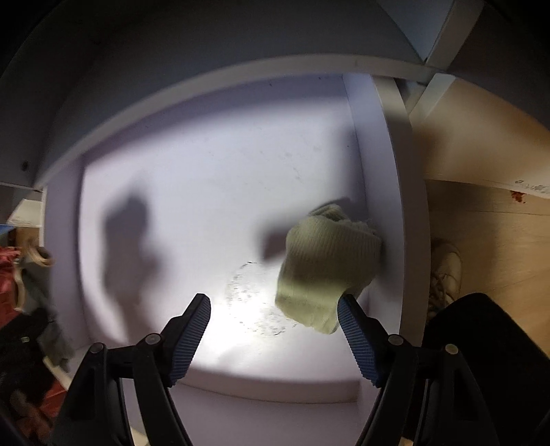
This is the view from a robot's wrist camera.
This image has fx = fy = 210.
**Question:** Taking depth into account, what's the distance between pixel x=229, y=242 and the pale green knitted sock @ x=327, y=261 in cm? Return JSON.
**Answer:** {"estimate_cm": 9}

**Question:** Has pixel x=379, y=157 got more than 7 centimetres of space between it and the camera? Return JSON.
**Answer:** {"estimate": true}

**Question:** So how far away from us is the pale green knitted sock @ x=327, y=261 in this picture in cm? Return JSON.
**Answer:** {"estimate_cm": 12}

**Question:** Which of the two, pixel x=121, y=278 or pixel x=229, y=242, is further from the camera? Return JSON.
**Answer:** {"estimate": "pixel x=121, y=278"}

